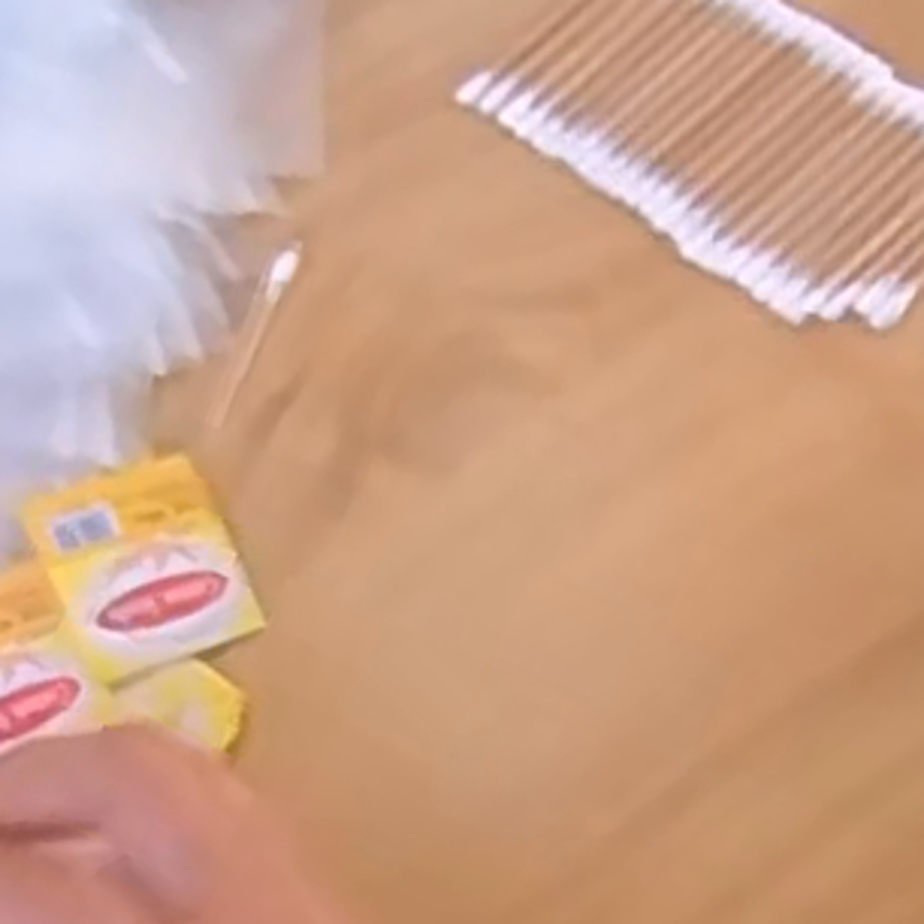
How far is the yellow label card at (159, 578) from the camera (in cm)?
43.7
